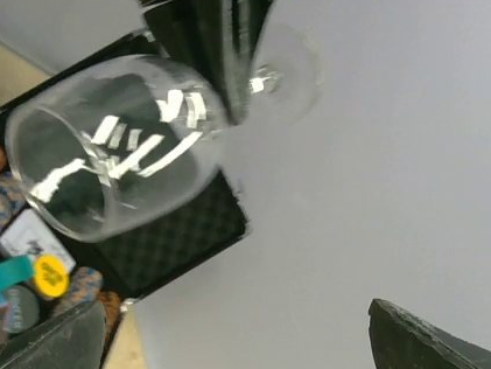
- sideways offset of the yellow round button from fingertips: left: 22 centimeters
- the yellow round button forward distance from tips along the gripper's axis: 24 centimeters
